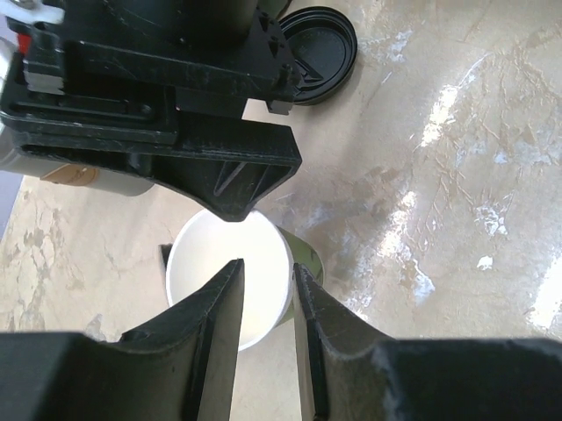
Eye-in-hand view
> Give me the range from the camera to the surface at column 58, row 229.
45.5 cm
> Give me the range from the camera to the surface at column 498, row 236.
24.3 cm
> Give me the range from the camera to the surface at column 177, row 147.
12.1 cm
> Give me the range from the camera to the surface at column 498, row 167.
24.9 cm
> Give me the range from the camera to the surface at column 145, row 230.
38.7 cm
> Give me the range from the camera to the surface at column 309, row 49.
31.5 cm
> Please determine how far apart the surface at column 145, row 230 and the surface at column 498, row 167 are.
34.9 cm
